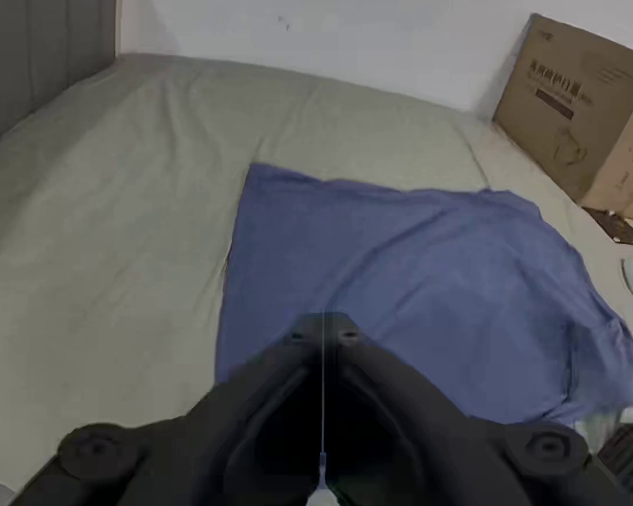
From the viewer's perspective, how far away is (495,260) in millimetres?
506

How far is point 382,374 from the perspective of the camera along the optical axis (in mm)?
81

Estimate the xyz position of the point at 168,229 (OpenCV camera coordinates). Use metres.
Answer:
(-0.195, -0.024, 0.408)

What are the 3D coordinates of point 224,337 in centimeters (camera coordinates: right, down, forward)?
(-9.3, 9.0, 32.9)

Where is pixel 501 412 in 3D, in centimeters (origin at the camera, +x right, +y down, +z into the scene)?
(20.4, 19.4, 31.7)

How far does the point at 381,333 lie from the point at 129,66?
1.004 m

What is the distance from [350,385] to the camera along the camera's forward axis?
3.33 inches

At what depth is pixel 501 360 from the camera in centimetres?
36.8

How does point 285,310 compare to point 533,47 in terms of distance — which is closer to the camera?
point 285,310

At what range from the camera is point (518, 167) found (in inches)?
33.10

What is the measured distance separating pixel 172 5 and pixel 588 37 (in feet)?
4.558

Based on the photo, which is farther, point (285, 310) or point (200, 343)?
point (285, 310)

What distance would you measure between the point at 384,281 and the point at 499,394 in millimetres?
206

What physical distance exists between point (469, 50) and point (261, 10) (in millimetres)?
778

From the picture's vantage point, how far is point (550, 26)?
0.787 m

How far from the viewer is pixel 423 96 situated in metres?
1.105

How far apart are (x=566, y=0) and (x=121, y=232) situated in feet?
5.372

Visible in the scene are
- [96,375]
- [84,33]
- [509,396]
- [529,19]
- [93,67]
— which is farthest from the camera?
[529,19]

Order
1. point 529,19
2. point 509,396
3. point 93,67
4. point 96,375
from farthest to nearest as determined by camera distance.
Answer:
point 529,19
point 93,67
point 509,396
point 96,375

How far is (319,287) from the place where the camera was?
0.400m

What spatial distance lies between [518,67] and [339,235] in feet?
3.792

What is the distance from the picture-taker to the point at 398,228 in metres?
0.512

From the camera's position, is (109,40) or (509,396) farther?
(109,40)
